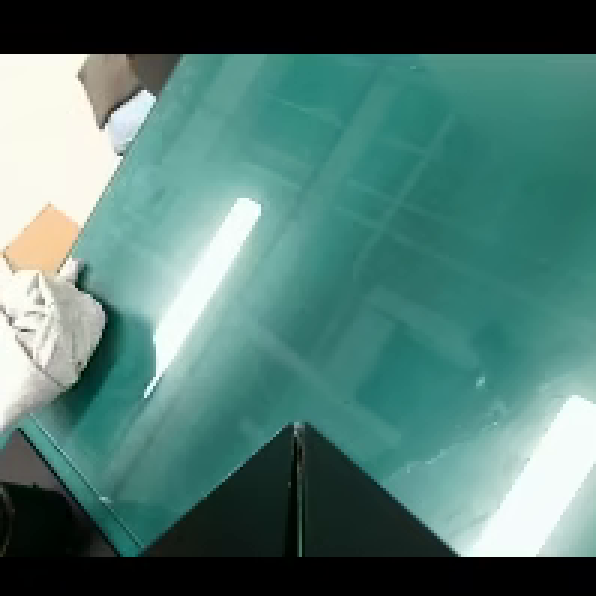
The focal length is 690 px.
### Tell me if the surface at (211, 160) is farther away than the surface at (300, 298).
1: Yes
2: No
1

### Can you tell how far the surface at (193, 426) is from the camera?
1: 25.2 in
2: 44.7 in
1

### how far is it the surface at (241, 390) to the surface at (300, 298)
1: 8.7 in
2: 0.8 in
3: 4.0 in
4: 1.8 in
3

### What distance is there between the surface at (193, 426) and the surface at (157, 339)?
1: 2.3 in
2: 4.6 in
2

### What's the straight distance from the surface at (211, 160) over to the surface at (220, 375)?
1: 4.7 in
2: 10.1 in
2

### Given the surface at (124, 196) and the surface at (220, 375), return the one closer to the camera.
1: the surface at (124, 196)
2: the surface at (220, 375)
2

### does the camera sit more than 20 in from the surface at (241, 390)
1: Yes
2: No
1

